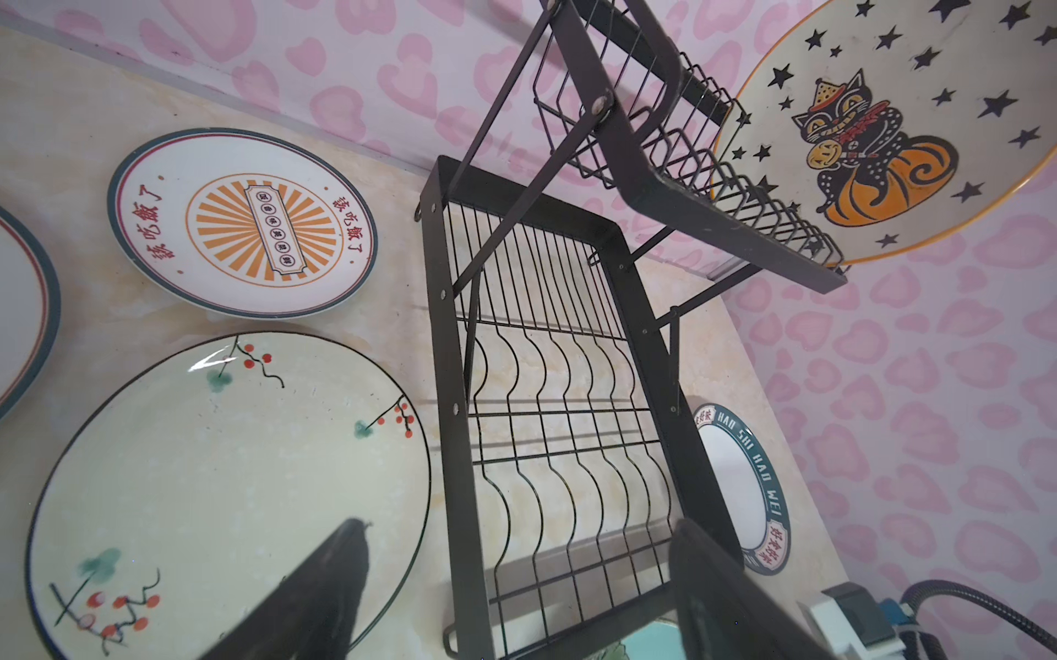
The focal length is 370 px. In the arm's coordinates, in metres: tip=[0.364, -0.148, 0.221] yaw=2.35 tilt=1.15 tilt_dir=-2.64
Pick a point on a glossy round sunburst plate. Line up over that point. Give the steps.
Glossy round sunburst plate: at (240, 221)
Where the gripper would land: (340, 582)
Offset right in the picture ≈ -0.139 m
Offset up in the picture ≈ 0.234 m
Picture right, in the arm's axes = (cos(yaw), sin(yaw)) = (cos(2.35), sin(2.35)) = (-0.703, 0.711)
Picture up, in the arm's axes = (-sin(yaw), cos(yaw)) = (-0.711, -0.703)
Move = offset right * picture right + offset up * picture up = -0.139 * (-0.703, 0.711) + 0.234 * (-0.711, -0.703) = (-0.069, -0.263) m
Goal = tip + move = (0.364, -0.148) + (-0.069, -0.263) = (0.295, -0.411) m
Distance to move = sqrt((-0.069)^2 + (-0.263)^2) = 0.272 m
Lined up to begin with (within 0.02 m)? 0.272 >= 0.02, so no
